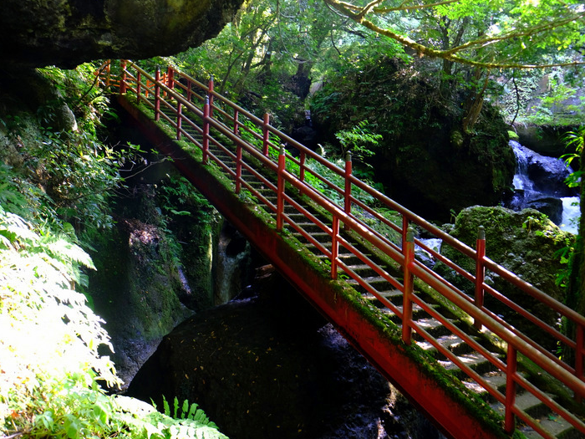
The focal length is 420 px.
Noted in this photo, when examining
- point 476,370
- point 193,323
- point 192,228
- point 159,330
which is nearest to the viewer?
point 476,370

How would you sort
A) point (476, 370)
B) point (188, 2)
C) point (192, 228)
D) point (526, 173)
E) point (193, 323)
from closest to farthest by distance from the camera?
1. point (476, 370)
2. point (188, 2)
3. point (193, 323)
4. point (192, 228)
5. point (526, 173)

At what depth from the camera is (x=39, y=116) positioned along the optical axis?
5.79m

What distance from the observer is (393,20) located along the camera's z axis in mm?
13707

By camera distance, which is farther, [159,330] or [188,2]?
[159,330]

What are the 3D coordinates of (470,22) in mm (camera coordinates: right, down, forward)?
(5118, -5658, 11887)

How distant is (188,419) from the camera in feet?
10.6

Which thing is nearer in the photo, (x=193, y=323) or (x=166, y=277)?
(x=193, y=323)

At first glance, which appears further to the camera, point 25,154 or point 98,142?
point 98,142

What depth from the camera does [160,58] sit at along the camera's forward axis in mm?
9901

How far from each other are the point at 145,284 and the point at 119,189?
2.01m

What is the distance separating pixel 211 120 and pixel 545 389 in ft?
18.8

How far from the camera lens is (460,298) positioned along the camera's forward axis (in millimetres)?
3142

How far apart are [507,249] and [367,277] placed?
3.52m

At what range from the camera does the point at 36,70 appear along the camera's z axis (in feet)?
19.8

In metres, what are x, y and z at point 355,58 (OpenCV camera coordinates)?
(2.15, -5.46, 14.14)

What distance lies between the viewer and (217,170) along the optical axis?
6693 mm

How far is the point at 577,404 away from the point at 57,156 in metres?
6.31

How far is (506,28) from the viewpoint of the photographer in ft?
28.6

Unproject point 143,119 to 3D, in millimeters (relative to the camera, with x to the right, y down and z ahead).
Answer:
(-2901, -1936, 8202)

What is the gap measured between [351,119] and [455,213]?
4330 mm

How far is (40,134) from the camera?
5628 millimetres

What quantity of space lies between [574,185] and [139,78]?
7.98 meters
